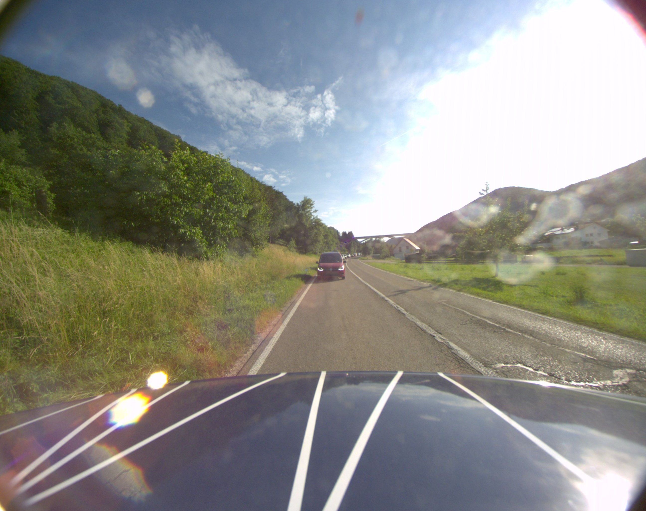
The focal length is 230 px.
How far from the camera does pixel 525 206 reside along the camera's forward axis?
622 inches

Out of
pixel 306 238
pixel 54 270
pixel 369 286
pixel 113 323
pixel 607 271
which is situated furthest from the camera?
pixel 306 238

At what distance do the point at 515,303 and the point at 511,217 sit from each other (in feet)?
38.7

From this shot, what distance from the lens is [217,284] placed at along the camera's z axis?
761 cm

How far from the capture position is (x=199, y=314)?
5718mm

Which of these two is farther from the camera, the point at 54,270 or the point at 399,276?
the point at 399,276

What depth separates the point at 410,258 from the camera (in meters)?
48.2

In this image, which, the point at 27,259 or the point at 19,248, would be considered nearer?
the point at 27,259

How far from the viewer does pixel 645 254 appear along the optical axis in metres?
28.0

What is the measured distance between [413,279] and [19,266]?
1517cm

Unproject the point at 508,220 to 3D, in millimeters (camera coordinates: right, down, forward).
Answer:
(12913, -2596, 15868)

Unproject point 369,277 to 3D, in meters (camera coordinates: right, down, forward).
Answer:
(3.19, 1.35, 16.15)

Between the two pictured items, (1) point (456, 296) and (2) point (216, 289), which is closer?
(2) point (216, 289)

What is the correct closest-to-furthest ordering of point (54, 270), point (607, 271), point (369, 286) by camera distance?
point (54, 270) < point (369, 286) < point (607, 271)

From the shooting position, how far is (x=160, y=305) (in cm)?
497

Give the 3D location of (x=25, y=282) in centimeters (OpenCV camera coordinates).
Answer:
(-542, 43, 412)

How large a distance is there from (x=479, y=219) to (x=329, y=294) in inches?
607

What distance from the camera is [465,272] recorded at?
20.6 meters

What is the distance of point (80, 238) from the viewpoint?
7007 millimetres

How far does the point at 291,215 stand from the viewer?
5085cm

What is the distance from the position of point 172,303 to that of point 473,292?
33.9ft

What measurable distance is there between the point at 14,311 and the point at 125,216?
9.69 m

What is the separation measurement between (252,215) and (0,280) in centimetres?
1590
